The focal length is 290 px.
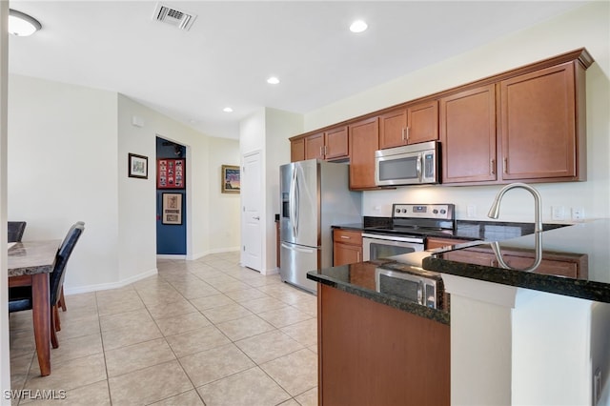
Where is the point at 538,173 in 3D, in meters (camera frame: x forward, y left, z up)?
(2.28, -1.84, 0.23)

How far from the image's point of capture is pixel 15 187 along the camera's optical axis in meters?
3.43

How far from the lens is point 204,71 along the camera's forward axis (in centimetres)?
339

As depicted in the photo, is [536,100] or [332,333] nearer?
[332,333]

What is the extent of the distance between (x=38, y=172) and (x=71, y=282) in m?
1.43

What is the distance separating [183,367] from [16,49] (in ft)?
11.4

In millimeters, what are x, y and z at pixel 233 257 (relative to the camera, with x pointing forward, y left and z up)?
(6129, 1499, -1157)

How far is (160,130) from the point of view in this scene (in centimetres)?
502

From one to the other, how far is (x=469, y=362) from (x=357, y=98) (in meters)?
4.03

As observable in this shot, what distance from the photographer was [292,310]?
3152mm

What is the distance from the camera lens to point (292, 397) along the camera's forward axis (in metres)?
1.74

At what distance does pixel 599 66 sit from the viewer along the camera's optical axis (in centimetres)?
222

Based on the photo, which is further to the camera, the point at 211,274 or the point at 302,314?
the point at 211,274

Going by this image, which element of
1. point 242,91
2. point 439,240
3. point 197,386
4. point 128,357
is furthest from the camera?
point 242,91

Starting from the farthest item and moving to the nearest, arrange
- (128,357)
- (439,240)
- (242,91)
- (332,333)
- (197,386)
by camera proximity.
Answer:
(242,91) → (439,240) → (128,357) → (197,386) → (332,333)

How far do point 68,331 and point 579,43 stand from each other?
4.99 m

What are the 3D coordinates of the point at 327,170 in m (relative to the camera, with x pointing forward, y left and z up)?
(3.74, -0.29, 0.42)

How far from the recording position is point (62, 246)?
2.30m

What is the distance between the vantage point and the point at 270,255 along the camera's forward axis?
4.70 meters

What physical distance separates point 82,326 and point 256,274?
2.35 meters

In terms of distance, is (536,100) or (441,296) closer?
(441,296)

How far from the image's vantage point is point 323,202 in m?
3.72

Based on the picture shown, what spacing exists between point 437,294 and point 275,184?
403 centimetres
